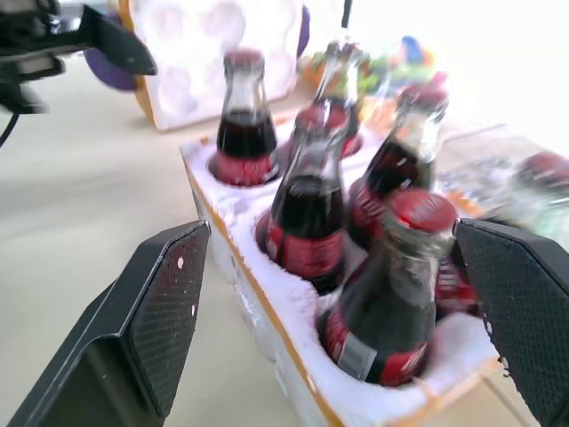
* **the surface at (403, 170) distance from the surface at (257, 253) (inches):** 4
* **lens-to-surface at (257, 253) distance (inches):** 8
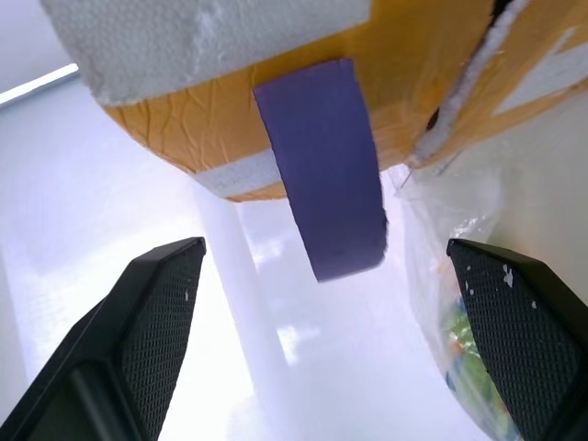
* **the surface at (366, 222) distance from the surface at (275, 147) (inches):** 1
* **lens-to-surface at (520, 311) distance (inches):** 3
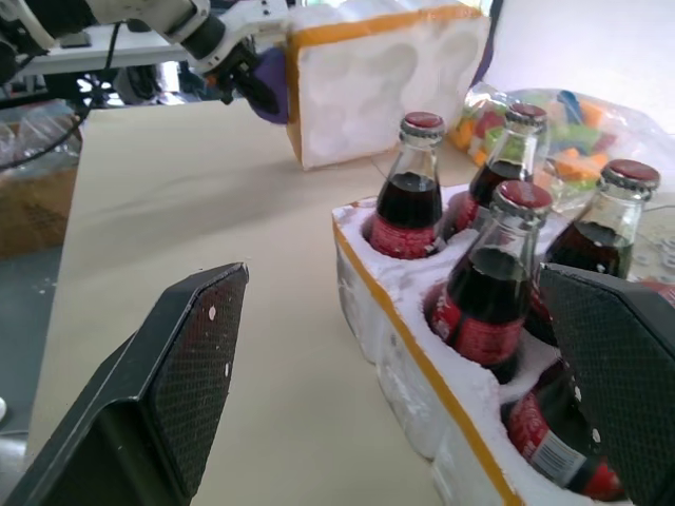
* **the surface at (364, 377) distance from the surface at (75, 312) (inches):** 11
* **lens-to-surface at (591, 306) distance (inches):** 3
